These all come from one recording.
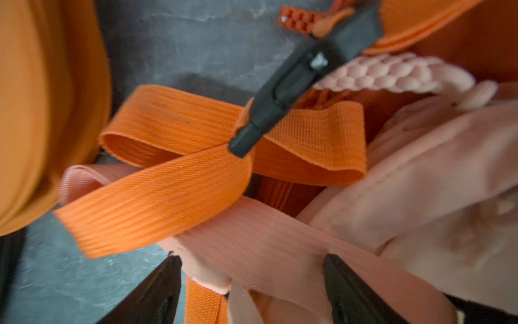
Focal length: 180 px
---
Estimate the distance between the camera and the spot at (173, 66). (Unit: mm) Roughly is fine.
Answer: Close to 144 mm.
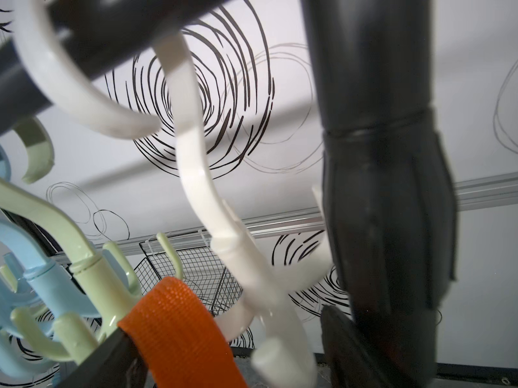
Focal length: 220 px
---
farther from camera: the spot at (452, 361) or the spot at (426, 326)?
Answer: The spot at (452, 361), I'd say.
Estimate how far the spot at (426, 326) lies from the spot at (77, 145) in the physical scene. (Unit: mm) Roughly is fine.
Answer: Straight line: 629 mm.
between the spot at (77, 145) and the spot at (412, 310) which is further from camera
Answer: That's the spot at (77, 145).
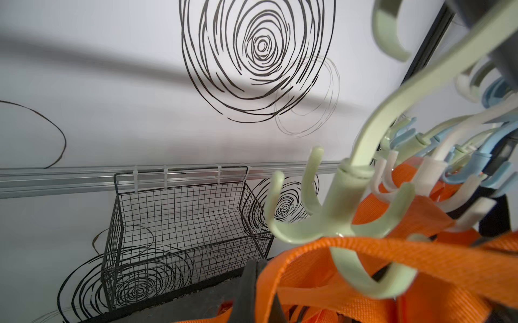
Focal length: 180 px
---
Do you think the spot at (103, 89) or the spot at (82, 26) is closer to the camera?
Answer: The spot at (82, 26) is closer.
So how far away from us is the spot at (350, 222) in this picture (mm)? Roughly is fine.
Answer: It's 96 mm away.
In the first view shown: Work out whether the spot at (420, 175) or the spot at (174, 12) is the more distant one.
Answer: the spot at (174, 12)
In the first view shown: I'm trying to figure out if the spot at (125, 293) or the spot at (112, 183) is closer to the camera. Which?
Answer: The spot at (112, 183) is closer.
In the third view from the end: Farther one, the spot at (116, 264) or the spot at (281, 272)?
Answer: The spot at (116, 264) is the more distant one.
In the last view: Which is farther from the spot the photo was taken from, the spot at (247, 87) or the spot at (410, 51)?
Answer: It would be the spot at (410, 51).
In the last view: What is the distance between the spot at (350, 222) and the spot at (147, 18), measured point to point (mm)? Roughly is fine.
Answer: It comes to 351 mm.
